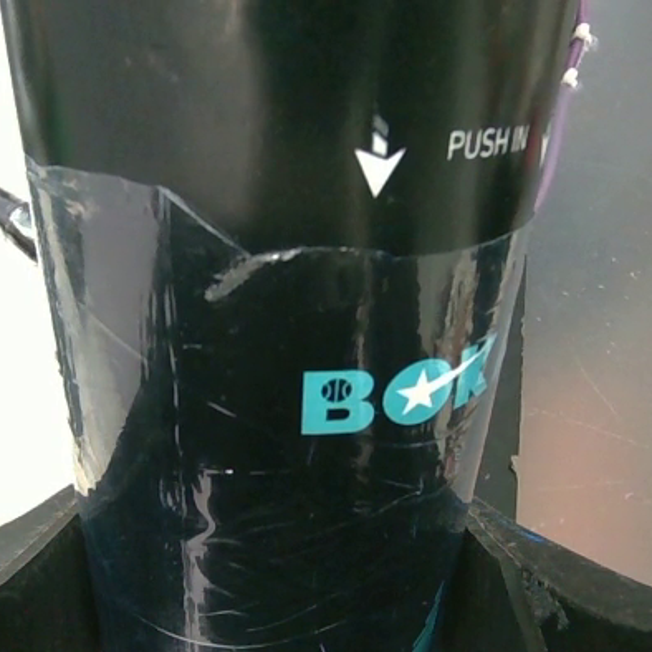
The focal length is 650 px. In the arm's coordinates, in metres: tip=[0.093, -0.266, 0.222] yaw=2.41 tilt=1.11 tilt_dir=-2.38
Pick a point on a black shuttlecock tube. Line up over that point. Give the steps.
Black shuttlecock tube: pixel (283, 191)
Where the gripper would land: (270, 481)
Error right in the picture ≈ -0.013 m
Error up in the picture ≈ 0.016 m
Picture right, in the arm's axes = (cos(yaw), sin(yaw)) = (cos(2.41), sin(2.41)) = (-0.744, 0.668)
Picture up, in the arm's axes = (-sin(yaw), cos(yaw)) = (-0.668, -0.744)
Move = error right · picture right + error up · picture up = -0.013 · (-0.744, 0.668) + 0.016 · (-0.668, -0.744) = (-0.001, -0.021) m
Target = tip + move = (0.093, -0.266) + (-0.001, -0.021) = (0.092, -0.287) m
Length of the move = √((-0.001)² + (-0.021)²) = 0.021 m
Lined up to begin with (within 0.02 m)? 0.021 ≥ 0.02, so no
